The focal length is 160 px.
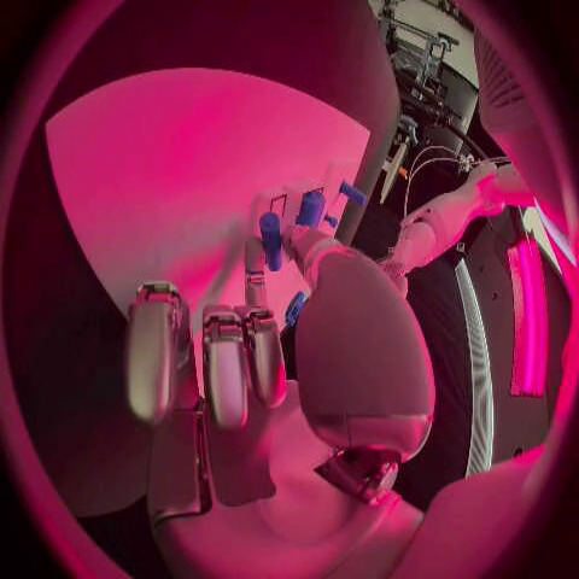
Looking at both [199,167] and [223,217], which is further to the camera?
[223,217]

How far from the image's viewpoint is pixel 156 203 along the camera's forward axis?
6.1 cm

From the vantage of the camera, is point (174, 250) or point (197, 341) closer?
point (174, 250)

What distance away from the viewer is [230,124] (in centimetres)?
7.0

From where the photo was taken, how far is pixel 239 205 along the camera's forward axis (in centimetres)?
10.8

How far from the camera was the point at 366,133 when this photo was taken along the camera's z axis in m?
0.22

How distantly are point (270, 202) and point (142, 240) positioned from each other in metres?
0.09

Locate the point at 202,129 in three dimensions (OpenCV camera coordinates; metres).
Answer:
(-0.042, -0.064, 0.060)

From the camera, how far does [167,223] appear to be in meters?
0.07

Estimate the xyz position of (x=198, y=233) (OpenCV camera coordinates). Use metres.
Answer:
(-0.055, -0.028, 0.091)

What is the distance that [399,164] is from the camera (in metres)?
1.16

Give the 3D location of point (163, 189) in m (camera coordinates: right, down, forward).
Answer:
(-0.060, -0.039, 0.061)

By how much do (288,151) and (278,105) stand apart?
3.4 centimetres

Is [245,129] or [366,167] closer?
[245,129]

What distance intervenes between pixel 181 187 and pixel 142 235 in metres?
0.03

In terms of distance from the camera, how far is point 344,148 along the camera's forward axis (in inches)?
7.34

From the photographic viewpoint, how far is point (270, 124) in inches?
3.51

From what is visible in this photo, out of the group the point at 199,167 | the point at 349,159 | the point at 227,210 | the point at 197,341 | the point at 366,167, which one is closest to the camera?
the point at 199,167

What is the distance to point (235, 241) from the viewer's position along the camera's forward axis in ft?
0.41

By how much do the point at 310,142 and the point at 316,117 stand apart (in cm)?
2.1

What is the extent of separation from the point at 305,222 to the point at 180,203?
109mm

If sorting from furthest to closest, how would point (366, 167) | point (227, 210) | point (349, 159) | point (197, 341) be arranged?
point (366, 167), point (349, 159), point (197, 341), point (227, 210)

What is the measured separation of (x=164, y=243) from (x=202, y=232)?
0.03 m
